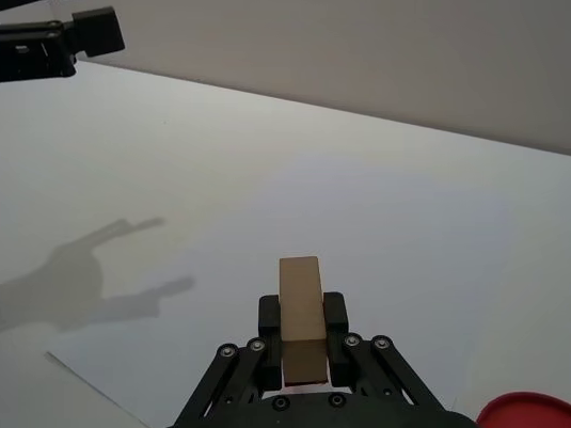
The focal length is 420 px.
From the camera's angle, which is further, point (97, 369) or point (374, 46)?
point (374, 46)

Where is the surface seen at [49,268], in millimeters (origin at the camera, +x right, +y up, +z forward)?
(-172, -40, 307)

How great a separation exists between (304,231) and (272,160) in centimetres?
11.6

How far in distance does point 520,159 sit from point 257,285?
297 mm

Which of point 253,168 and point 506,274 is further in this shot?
point 253,168

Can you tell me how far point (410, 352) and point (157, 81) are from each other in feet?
1.842

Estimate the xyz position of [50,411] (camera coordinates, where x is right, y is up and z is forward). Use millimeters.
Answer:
(-120, -101, 218)

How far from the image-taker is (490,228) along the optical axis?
1.072ft

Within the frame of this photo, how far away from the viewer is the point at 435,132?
0.463 m

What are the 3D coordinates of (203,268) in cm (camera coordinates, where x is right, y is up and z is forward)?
(-5.9, -3.9, 30.4)

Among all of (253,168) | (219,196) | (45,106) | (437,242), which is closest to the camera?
(437,242)

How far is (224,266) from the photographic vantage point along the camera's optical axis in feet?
1.004

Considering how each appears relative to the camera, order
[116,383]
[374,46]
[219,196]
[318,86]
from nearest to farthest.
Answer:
[116,383], [219,196], [374,46], [318,86]

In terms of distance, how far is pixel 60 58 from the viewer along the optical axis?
18.2 centimetres

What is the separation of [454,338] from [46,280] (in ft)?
0.897

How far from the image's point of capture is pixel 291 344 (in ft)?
0.531

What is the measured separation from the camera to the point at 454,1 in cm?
40.2

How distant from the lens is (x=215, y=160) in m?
0.431

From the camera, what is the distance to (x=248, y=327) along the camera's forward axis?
26.1 centimetres

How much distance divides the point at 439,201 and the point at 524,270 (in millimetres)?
92

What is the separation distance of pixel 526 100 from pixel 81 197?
0.441 m

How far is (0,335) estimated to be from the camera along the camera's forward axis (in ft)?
0.846

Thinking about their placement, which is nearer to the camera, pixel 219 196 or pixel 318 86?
pixel 219 196
